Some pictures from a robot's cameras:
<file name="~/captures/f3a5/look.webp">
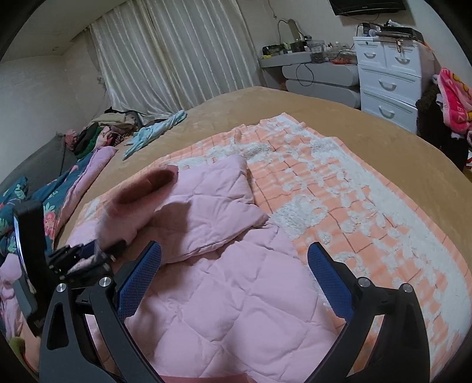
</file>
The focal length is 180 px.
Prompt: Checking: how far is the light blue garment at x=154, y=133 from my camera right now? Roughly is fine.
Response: 101 cm

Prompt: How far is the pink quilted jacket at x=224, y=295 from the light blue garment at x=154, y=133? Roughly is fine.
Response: 109 cm

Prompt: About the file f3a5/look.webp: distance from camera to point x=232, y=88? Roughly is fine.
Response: 239 cm

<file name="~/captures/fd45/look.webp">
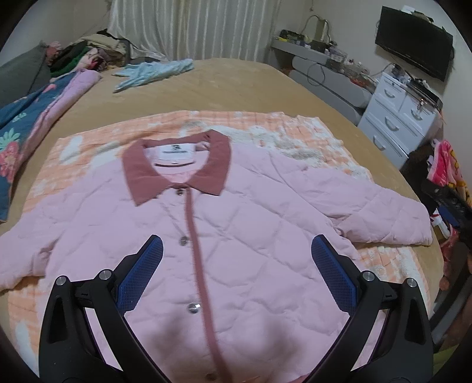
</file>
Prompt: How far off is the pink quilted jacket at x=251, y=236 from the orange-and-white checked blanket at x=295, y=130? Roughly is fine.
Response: 39 cm

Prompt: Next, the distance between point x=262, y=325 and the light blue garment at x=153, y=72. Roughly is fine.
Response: 108 cm

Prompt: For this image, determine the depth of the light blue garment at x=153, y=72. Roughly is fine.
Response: 75 cm

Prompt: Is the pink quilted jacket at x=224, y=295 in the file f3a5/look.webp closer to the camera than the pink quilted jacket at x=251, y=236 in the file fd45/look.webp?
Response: yes

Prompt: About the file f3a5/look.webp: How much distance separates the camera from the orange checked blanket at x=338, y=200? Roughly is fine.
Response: 25 cm

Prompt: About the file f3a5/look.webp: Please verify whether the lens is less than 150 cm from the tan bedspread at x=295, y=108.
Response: yes

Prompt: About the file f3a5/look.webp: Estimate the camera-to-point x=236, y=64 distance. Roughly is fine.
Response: 217 cm

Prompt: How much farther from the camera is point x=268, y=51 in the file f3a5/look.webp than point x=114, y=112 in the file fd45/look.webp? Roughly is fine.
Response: 154 cm

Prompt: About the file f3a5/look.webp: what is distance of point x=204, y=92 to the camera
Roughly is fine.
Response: 234 cm

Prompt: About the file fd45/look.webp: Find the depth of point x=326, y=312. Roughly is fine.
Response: 19 cm

